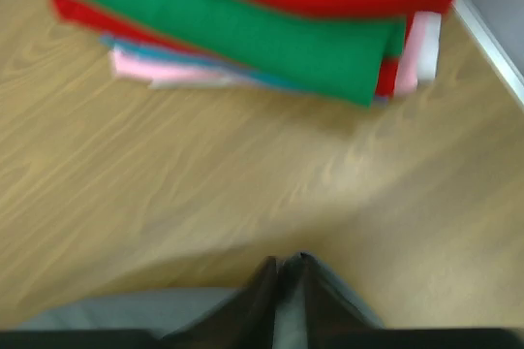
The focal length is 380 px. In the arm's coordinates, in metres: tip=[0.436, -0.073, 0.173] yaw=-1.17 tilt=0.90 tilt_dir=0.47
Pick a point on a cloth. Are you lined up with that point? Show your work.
Cloth: pixel (330, 57)
Where the gripper would land if lowered vertically: (313, 245)
Offset right in the picture ≈ 0.017 m
Offset up in the picture ≈ 0.106 m
Picture right, in the arm's axes = (cos(yaw), sin(yaw)) = (cos(-1.17), sin(-1.17)) = (0.390, -0.921)
Picture up, in the arm's axes = (-sin(yaw), cos(yaw)) = (0.921, 0.390)
Move = offset right * picture right + offset up * picture up = 0.017 * (0.390, -0.921) + 0.106 * (0.921, 0.390) = (0.104, 0.026) m
Goal = tip + move = (0.436, -0.073) + (0.104, 0.026) = (0.540, -0.047) m
Length of the move = sqrt(0.104^2 + 0.026^2) = 0.107 m
Lined up (within 0.02 m)? 0.107 >= 0.02, so no
